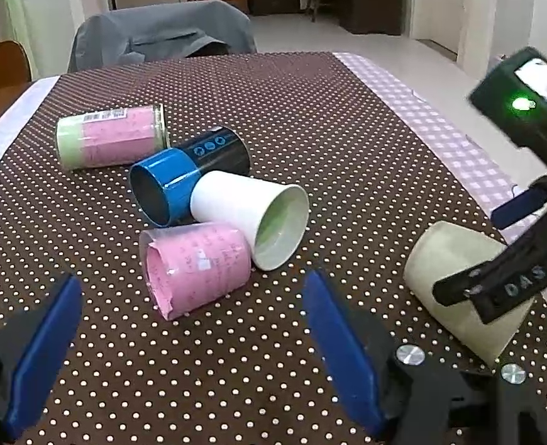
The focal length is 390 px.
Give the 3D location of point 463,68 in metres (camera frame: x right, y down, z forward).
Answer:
(1.749, -1.267, 2.954)

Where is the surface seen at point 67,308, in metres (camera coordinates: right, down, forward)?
(-0.059, 0.027, 0.101)

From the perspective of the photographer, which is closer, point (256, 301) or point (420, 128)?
point (256, 301)

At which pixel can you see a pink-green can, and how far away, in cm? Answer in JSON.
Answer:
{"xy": [110, 138], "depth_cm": 39.7}

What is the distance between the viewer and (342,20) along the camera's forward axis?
3.698 metres

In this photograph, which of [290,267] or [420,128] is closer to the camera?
[290,267]

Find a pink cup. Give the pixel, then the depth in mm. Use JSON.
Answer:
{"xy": [198, 270], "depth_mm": 260}

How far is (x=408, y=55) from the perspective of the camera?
310.7 cm

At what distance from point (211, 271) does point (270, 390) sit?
3.66 inches

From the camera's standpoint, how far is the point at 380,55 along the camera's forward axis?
3.040 metres

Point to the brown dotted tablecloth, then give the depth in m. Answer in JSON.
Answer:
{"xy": [188, 437], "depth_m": 0.214}

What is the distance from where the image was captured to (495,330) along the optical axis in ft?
0.740

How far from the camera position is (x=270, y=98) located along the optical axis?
59.9 centimetres

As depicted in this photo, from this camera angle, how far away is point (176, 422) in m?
0.220

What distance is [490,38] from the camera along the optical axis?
254.0cm

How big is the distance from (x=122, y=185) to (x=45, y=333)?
351mm

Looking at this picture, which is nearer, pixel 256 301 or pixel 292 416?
pixel 292 416

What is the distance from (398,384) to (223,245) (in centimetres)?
20.6

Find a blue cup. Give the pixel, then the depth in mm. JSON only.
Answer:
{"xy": [182, 175], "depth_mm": 333}

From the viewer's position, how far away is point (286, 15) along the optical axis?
13.672ft

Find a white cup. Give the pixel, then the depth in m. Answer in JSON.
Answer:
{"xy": [251, 216], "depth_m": 0.293}

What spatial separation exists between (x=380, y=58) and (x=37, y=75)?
267.1 centimetres
